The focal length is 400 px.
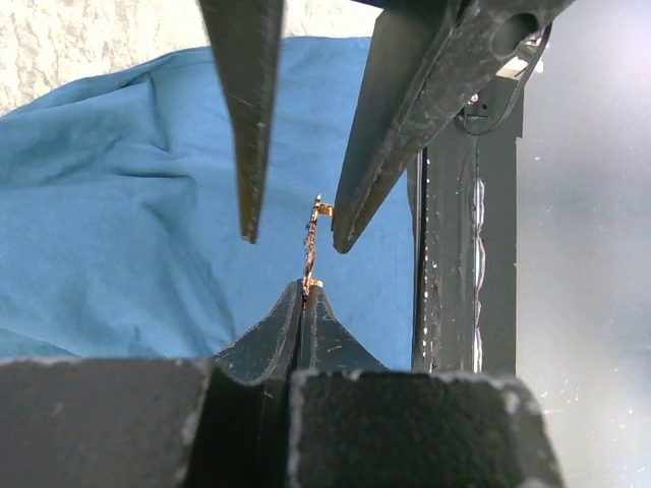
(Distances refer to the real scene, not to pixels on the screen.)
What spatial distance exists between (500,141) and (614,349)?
0.984 feet

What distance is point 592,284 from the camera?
0.484 meters

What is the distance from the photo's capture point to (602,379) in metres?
0.486

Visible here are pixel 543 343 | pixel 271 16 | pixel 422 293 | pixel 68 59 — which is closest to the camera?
pixel 271 16

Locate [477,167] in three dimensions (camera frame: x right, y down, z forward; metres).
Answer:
(0.170, -0.088, 0.438)

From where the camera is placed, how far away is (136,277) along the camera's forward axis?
272 millimetres

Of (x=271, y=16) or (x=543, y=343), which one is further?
(x=543, y=343)

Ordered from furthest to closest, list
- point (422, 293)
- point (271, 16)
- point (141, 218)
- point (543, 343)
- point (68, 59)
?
point (543, 343), point (422, 293), point (68, 59), point (141, 218), point (271, 16)

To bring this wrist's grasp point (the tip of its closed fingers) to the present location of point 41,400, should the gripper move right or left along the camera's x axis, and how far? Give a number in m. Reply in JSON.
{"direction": "left", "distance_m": 0.017}

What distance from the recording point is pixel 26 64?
32.4cm

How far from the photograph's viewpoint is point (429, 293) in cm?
42.3

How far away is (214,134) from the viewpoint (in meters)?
0.359

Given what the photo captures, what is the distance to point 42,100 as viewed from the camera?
0.320 m

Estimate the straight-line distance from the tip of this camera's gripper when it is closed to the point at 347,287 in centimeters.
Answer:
24.7

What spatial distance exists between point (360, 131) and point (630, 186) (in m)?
0.545

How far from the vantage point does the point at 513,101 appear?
45.3 cm

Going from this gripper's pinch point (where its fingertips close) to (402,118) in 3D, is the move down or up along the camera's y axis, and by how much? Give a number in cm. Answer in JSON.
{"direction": "up", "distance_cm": 4.7}

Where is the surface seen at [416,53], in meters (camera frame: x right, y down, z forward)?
(0.020, -0.041, 0.084)

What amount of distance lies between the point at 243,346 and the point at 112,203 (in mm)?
243

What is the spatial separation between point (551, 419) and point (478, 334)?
147mm

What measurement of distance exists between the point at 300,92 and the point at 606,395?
51.1 centimetres

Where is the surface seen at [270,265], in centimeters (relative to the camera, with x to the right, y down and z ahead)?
(-5.0, 1.8, 37.2)

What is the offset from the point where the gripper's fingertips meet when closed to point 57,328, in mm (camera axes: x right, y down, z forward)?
(-157, 33, 91)

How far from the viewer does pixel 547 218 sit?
46.6cm

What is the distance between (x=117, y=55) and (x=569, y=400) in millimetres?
601

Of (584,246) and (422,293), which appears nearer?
(422,293)

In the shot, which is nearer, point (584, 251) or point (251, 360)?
point (251, 360)
